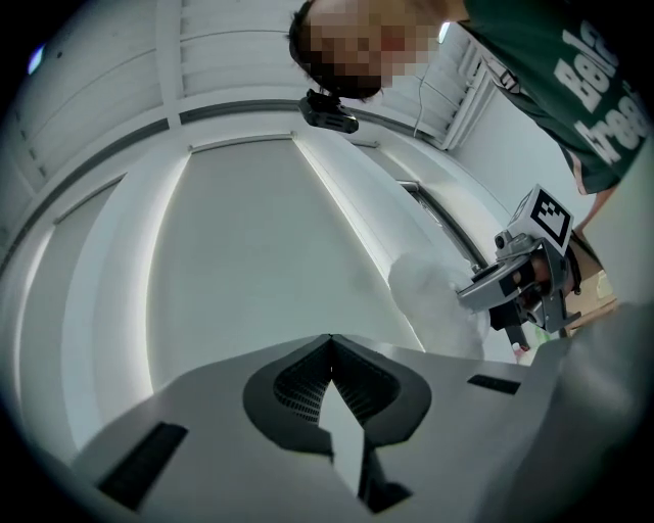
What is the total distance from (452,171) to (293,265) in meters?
1.345

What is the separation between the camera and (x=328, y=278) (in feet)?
1.438

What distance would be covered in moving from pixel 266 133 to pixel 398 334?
1.411 metres

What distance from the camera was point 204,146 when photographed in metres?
0.755

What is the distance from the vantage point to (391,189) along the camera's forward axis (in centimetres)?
43.8

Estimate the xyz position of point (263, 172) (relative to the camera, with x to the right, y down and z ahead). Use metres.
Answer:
(-0.328, -0.451, 0.686)

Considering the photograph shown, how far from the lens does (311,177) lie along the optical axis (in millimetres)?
716

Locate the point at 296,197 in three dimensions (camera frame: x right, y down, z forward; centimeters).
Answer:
(-13.0, -26.5, 60.9)

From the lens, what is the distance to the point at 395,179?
96.6 centimetres

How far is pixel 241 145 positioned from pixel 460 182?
1517 mm

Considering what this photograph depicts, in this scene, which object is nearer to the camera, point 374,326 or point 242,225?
point 374,326

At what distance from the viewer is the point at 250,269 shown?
1.354ft

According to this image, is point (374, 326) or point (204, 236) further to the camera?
point (204, 236)

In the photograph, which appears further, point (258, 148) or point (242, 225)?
point (258, 148)

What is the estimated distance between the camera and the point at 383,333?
14.77 inches

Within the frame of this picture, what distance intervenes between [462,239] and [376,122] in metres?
1.476

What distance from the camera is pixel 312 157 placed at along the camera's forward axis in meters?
0.783

